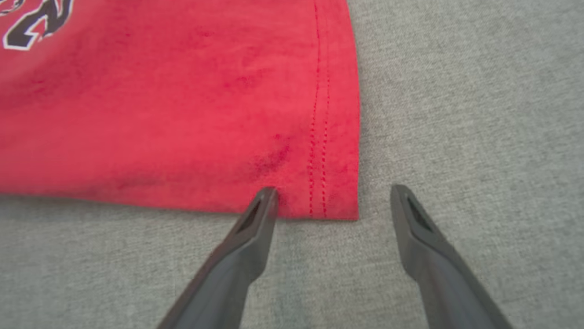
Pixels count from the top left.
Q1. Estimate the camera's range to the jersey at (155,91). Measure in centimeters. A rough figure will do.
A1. 15 centimeters.

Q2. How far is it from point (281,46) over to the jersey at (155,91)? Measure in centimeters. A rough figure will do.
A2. 7 centimeters.

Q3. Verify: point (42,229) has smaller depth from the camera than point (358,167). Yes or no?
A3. No.

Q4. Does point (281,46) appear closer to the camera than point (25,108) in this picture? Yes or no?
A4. Yes.

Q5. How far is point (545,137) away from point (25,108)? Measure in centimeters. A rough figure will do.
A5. 25 centimeters.

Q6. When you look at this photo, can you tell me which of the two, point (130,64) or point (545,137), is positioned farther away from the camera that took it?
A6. Point (130,64).

